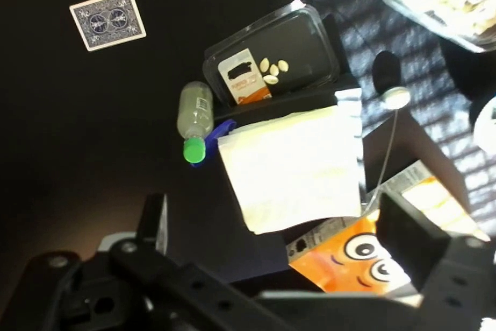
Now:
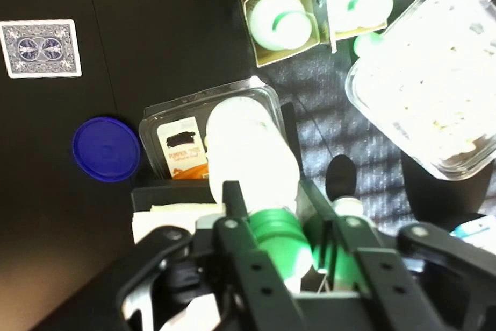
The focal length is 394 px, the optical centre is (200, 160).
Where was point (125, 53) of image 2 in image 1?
[179, 7]
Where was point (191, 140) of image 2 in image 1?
[249, 69]
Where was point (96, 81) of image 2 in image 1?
[160, 38]
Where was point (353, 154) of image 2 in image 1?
[394, 48]
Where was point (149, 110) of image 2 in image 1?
[208, 52]
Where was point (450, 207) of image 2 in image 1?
[492, 75]
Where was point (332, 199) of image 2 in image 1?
[380, 93]
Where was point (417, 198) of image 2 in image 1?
[459, 74]
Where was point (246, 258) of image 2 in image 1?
on the gripper
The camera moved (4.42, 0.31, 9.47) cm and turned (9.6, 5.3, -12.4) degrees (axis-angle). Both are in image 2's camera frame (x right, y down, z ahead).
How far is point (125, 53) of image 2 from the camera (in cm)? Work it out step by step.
In image 1: (179, 7)
Lens distortion: small
Corrected for the turn = (179, 7) rotated by (-9.6, -5.3, 12.4) degrees = (169, 73)
Disparity in x = 169 - 125 = 44 px
Pixels from centre = 169 - 200 = -31 px
Depth = (focal length * move right - pixels from centre * move ahead) / disparity = (394 * 4.42 - (-31) * 9.47) / 44 = (1741.48 - (-293.57)) / 44 = 2035.05 / 44 = 46.3 cm
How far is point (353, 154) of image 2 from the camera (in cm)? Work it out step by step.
In image 1: (394, 48)
Lens distortion: small
Corrected for the turn = (394, 48) rotated by (-9.6, -5.3, 12.4) degrees = (358, 156)
Disparity in x = 358 - 353 = 5 px, too small to triangulate
Depth by eye ~ 49.3 cm
